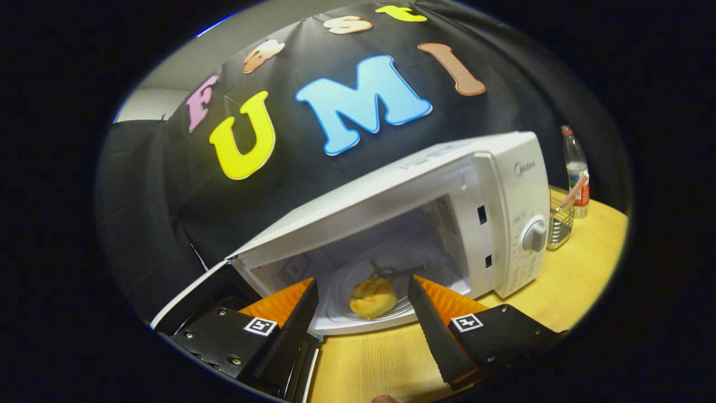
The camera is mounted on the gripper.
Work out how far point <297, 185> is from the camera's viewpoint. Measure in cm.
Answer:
53.1 cm
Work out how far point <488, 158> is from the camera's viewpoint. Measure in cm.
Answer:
12.2 cm
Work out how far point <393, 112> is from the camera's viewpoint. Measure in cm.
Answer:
44.9 cm
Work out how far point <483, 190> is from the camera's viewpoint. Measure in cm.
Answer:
14.2 cm
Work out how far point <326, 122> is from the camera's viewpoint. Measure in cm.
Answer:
47.9 cm
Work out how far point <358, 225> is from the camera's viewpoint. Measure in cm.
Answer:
15.6 cm
